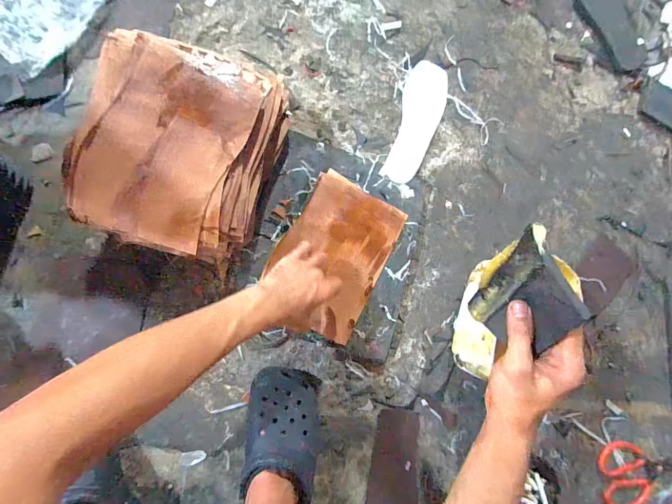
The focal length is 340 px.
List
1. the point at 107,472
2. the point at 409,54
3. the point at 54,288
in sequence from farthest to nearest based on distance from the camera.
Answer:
the point at 409,54 → the point at 54,288 → the point at 107,472

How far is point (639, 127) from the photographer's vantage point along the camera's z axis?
691mm

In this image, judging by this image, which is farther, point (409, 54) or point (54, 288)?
point (409, 54)

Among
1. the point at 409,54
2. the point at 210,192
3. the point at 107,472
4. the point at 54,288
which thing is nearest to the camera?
the point at 210,192

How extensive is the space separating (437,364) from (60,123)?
75.4 cm

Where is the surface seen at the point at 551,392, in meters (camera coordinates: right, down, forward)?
(0.188, 0.123, 0.296)

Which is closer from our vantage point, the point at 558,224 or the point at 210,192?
the point at 210,192

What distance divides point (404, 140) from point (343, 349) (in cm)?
38.3

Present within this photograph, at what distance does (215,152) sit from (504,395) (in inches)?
16.70

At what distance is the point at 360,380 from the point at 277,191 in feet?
1.122

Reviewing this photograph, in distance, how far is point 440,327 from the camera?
58.3cm

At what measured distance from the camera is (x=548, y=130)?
0.670m

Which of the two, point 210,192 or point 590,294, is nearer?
point 210,192

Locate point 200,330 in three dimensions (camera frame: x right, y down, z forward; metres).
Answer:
(-0.128, 0.074, 0.321)

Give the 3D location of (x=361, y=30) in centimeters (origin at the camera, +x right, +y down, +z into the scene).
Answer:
(4.7, -40.5, 61.8)

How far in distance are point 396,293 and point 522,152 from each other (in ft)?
1.243

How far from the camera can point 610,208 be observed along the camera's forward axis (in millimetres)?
664

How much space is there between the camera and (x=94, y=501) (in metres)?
0.450

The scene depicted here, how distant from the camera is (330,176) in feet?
1.861

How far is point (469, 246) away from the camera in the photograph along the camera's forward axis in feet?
1.994

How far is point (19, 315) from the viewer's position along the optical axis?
52.1 cm

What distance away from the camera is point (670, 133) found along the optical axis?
706 millimetres

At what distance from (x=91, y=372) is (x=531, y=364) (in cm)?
35.9
